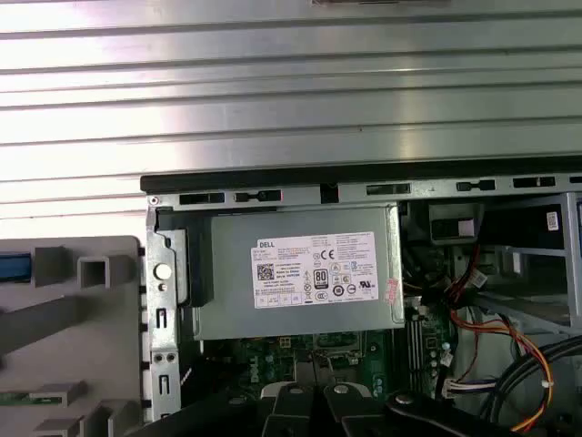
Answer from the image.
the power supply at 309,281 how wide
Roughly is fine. Approximately 3 in.
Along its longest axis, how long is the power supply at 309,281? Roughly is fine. Approximately 5 in.
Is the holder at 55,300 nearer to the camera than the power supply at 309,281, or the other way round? The power supply.
